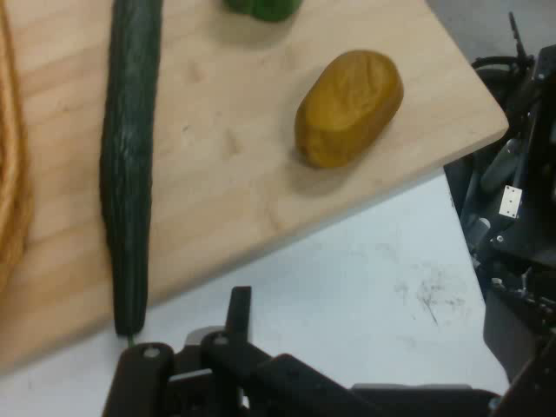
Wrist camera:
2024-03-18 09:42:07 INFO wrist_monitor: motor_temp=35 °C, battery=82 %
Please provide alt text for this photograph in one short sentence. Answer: A long dark green cucumber and a yellowish-brown, potato-like object rest on a pale wooden board.
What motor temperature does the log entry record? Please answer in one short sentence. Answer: The log entry records a motor temperature of 35 °C.
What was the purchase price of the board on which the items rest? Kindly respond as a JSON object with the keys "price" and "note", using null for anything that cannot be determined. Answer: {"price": null, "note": "The purchase price cannot be determined from the photograph."}
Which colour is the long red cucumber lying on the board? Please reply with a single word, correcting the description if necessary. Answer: Green
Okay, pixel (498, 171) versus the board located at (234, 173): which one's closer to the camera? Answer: the board located at (234, 173)
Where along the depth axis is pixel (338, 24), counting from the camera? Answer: 42.8 cm
